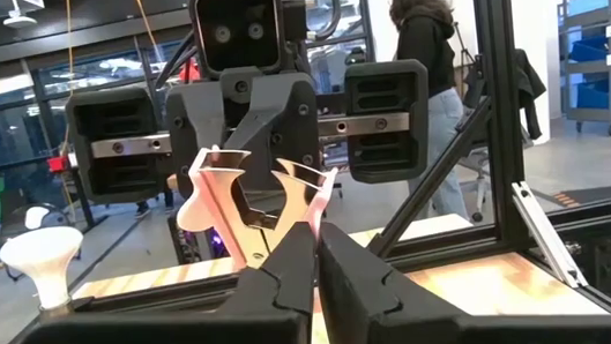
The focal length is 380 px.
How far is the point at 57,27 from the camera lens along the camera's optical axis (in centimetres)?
384.7

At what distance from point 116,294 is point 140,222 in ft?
11.487

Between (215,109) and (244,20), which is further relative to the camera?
(244,20)

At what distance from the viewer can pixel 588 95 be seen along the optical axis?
3.654 metres

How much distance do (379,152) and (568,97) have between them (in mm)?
4425

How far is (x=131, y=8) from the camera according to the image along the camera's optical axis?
383.6 cm

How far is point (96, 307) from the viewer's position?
57.4 centimetres

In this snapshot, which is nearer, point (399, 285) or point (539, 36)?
point (399, 285)

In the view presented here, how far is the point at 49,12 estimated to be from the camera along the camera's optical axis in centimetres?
382.8

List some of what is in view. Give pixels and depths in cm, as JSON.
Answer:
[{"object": "pink stapler remover", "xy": [214, 193], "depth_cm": 11.5}]

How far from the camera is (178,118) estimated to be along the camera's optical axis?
179mm

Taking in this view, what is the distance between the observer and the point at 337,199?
10.931 ft

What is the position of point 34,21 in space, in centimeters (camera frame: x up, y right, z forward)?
(160.1, -288.0, 376.7)

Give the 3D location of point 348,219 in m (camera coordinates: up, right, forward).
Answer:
(-0.362, 0.318, 2.854)

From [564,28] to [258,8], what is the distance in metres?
4.440

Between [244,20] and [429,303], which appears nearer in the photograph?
[429,303]

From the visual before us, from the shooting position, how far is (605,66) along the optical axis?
3515mm

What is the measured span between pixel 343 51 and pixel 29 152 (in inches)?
143.58
